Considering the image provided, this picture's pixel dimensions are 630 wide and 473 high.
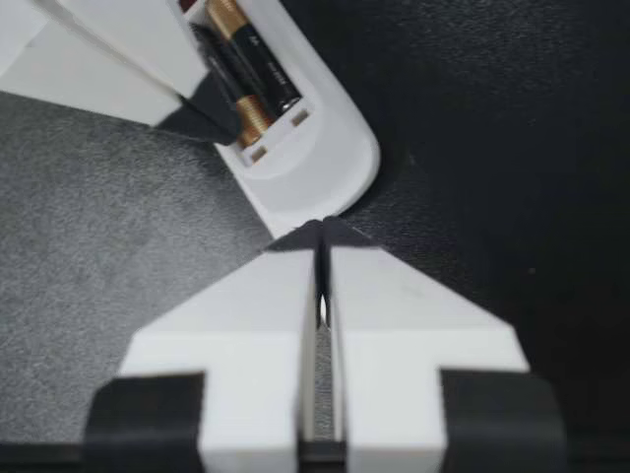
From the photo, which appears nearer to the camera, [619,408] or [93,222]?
[619,408]

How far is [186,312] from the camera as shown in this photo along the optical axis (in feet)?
0.247

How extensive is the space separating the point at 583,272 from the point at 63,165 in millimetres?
212

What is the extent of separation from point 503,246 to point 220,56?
0.389 feet

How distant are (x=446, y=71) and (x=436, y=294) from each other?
0.155 m

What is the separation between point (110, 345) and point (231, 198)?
8.2cm

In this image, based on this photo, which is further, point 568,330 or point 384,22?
point 384,22

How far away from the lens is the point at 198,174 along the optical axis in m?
0.249

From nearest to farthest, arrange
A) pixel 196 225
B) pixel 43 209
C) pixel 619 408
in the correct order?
pixel 619 408
pixel 196 225
pixel 43 209

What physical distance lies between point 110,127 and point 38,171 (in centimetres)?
4.2

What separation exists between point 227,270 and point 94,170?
3.01 inches

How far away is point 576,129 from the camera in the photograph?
0.664ft

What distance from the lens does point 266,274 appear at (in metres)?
0.091

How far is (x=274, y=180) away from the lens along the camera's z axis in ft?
0.703

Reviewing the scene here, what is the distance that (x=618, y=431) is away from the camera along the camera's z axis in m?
0.197

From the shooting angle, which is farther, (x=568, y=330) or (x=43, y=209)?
(x=43, y=209)

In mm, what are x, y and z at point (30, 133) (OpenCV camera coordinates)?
(-125, -50, 278)

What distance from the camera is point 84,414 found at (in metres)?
0.267

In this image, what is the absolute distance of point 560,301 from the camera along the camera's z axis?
0.203 m

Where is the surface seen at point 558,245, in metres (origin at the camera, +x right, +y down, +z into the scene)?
(0.080, 0.000, 0.203)

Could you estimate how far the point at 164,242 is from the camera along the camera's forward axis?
0.832 ft

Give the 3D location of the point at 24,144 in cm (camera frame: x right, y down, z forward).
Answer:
(-12.8, -4.5, 27.9)

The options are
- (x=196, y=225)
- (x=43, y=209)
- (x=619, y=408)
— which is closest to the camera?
(x=619, y=408)
